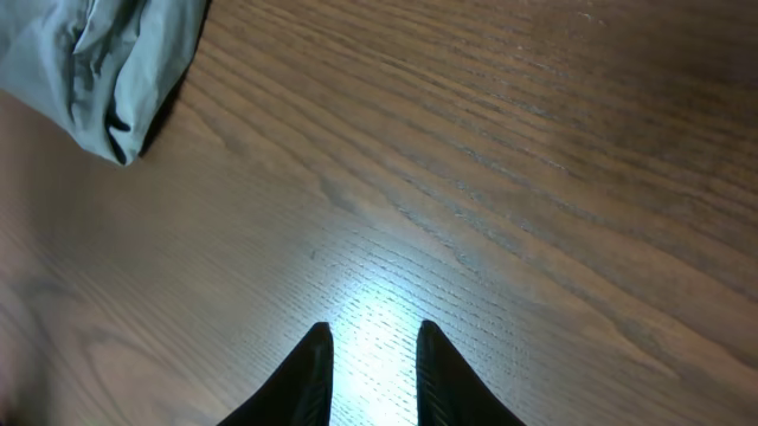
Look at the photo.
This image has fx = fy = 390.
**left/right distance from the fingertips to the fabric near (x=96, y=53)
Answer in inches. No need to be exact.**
It's 9 inches to the left.

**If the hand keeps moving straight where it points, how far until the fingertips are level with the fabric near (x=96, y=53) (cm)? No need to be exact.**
About 24 centimetres, forward only.

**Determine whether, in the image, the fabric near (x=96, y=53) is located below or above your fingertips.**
In the image, the fabric near (x=96, y=53) is above the fingertips.

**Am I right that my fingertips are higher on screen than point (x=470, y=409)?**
Yes.

